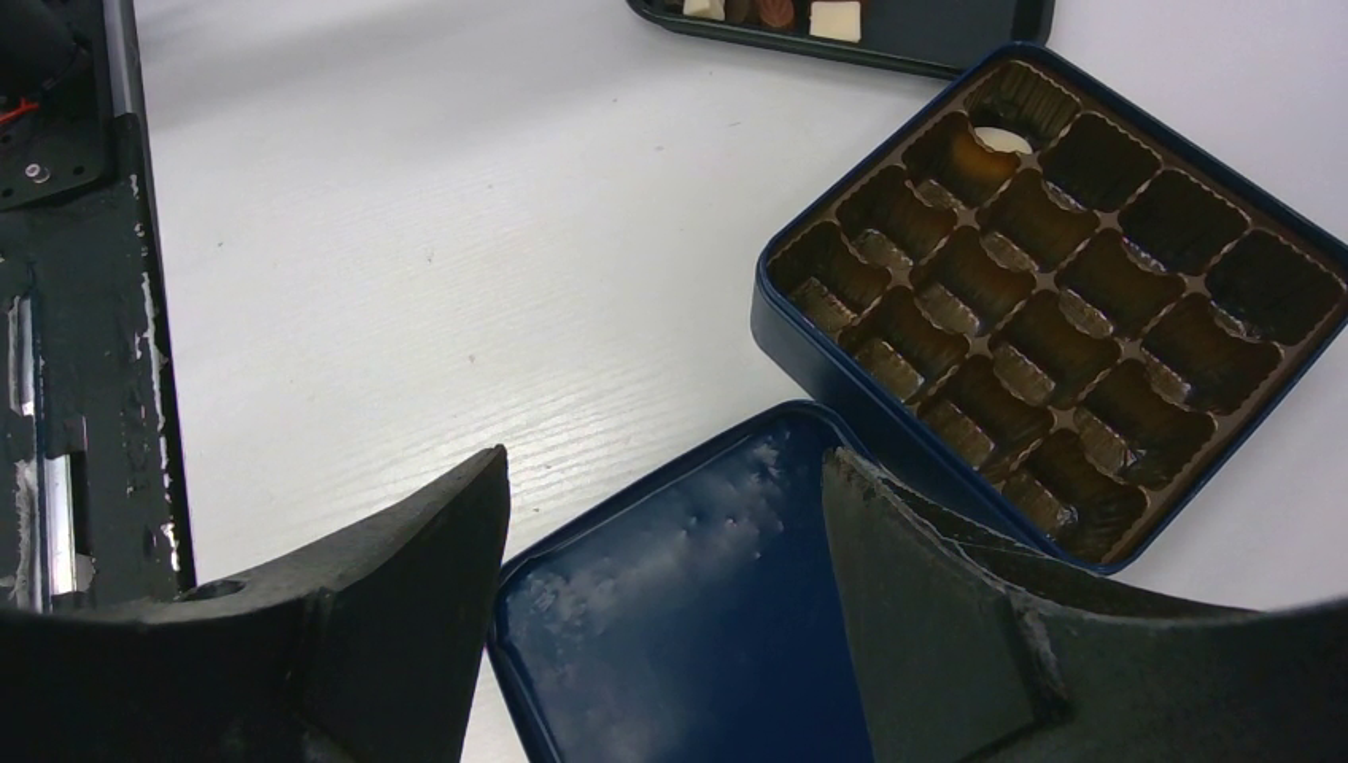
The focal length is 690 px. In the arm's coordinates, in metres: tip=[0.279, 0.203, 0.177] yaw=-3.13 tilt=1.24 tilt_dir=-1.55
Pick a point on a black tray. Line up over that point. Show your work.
Black tray: at (929, 38)
Spot straight below the gripper: (683, 550)
Gap right in the image ~ 0.143 m
Gap up in the image ~ 0.284 m
Image right, in the arm's axes = (cos(yaw), sin(yaw)) = (cos(-3.13), sin(-3.13)) = (-1.000, -0.012)
Image up, in the arm's axes = (-sin(yaw), cos(yaw)) = (0.012, -1.000)
Move = gap right * image right + gap up * image up = 0.143 * (-1.000, -0.012) + 0.284 * (0.012, -1.000) = (-0.140, -0.286) m
Goal = tip + move = (0.279, 0.203) + (-0.140, -0.286) = (0.139, -0.083) m
Distance to move = sqrt((-0.140)**2 + (-0.286)**2) = 0.318 m
Lined up to begin with (within 0.02 m)? 0.318 >= 0.02, so no
